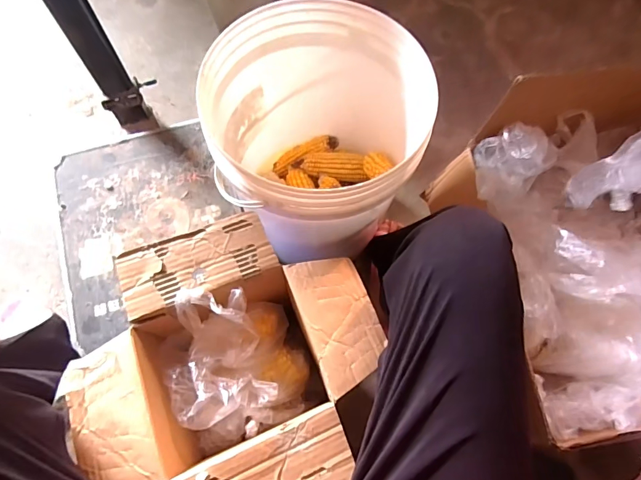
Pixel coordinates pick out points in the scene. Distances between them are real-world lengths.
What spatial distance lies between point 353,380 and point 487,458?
0.166m

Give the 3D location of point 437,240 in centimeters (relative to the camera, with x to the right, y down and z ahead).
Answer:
(10.5, 0.1, 36.6)

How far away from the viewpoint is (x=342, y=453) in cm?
42.5

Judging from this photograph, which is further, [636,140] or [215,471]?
[636,140]

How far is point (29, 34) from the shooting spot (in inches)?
37.45

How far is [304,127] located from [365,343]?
1.595 ft

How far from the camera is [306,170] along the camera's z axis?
30.58 inches

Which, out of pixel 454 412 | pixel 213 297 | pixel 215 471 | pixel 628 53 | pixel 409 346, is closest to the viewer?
pixel 454 412

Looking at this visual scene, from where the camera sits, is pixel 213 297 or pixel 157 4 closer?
pixel 213 297

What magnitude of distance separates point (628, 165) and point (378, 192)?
0.975ft

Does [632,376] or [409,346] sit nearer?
[409,346]

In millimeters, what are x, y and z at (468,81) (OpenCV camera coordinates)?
(358, -383, 983)

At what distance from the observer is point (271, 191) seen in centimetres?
47.6

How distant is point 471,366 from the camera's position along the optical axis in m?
0.319

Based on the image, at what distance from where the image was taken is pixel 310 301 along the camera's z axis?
47.4 cm

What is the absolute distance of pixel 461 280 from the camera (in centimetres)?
33.7

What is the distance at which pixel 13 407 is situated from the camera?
1.166 ft

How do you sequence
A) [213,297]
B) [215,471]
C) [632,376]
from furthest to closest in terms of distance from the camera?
1. [632,376]
2. [213,297]
3. [215,471]

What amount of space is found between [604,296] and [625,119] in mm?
291

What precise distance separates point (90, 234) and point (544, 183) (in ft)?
2.597

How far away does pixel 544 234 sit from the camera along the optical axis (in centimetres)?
62.1

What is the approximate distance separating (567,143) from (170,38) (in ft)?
3.003

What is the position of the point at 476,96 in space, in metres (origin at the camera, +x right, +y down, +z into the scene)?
(0.371, -0.339, 0.964)
